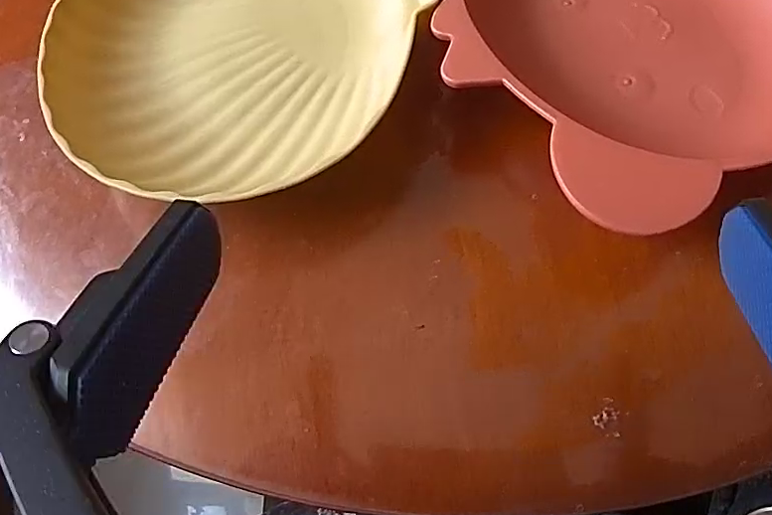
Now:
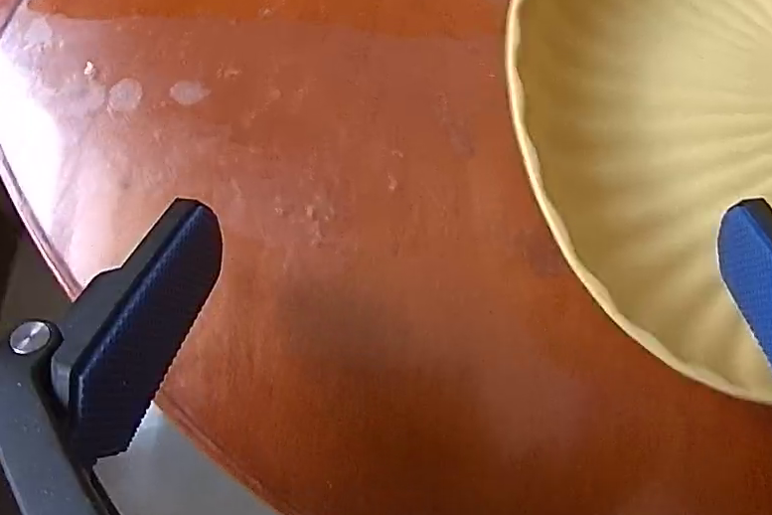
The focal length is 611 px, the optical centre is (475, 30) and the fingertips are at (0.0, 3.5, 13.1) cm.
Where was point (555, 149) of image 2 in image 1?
[84, 117]
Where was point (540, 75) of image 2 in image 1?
[74, 75]
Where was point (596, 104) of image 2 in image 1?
[121, 80]
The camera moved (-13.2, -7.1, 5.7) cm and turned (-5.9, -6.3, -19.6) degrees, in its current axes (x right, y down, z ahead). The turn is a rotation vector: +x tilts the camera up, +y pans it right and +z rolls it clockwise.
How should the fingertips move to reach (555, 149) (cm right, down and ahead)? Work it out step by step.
Match in image 1: (84, 117)
Lens distortion: too large to triangulate
Estimated depth ≈ 13.6 cm
Right of the camera = (x - centre x) · depth / focal length = (555 - 475) · 13.6 / 611 = 1.8 cm
Down from the camera = (y - centre y) · depth / focal length = (149 - 30) · 13.6 / 611 = 2.6 cm
Offset = (right, down, depth) - fingertips = (1.8, 2.6, 13.6) - (0.0, 3.5, 13.1) = (1.8, -0.9, 0.5) cm
If I closed now, would that point be between the fingertips? maybe
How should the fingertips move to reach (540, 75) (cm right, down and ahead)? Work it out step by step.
Match in image 1: (74, 75)
Lens distortion: too large to triangulate
Estimated depth ≈ 14.2 cm
Right of the camera = (x - centre x) · depth / focal length = (540 - 475) · 14.2 / 611 = 1.5 cm
Down from the camera = (y - centre y) · depth / focal length = (75 - 30) · 14.2 / 611 = 1.0 cm
Offset = (right, down, depth) - fingertips = (1.5, 1.0, 14.2) - (0.0, 3.5, 13.1) = (1.5, -2.5, 1.1) cm
If I closed now, would that point be between the fingertips? no
